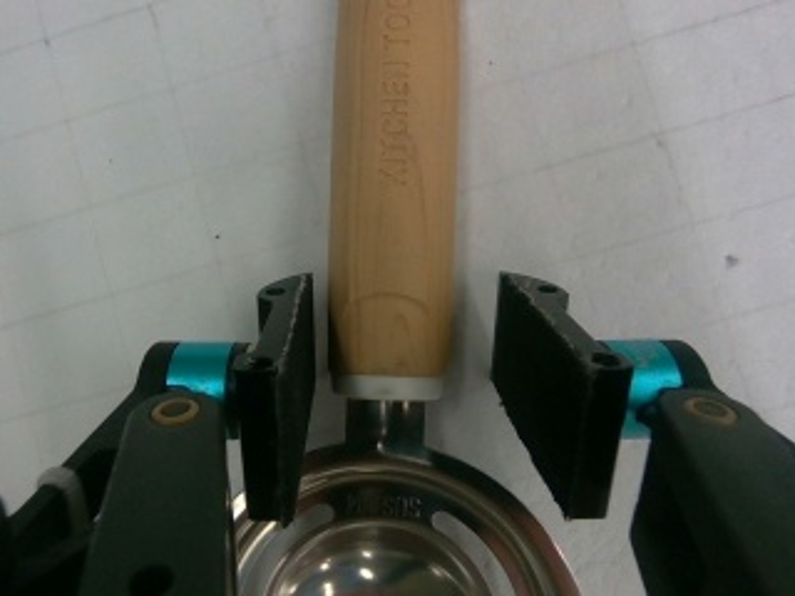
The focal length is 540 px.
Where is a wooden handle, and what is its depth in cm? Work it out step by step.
Position in the image: (398, 33)
Edges: (334, 197), (453, 200)
Span in the image = sqrt((453 - 334)**2 + (200 - 197)**2) = 119 px
Physical span ~ 2.1 cm
Distance from the camera = focal length * physical span / span in the image = 540 * 2.1 / 119 = 9.5 cm
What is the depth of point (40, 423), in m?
0.113
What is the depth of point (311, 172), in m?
0.112
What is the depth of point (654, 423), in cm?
6.5
